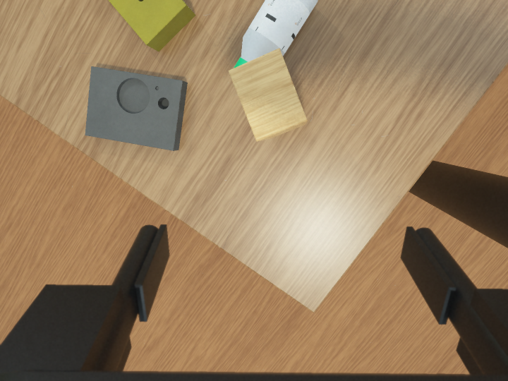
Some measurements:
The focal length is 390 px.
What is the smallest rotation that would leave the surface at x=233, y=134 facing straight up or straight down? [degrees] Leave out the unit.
0

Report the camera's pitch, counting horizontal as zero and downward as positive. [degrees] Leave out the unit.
79

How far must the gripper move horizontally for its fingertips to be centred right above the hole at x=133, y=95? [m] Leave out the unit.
0.206

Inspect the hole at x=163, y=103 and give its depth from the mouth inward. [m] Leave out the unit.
0.013

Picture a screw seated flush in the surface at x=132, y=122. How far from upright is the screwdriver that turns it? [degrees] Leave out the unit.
0

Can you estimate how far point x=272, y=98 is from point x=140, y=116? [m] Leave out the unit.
0.207

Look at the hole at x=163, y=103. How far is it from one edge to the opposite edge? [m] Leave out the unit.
0.013

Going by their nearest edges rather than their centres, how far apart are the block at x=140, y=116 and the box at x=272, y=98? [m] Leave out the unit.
0.077

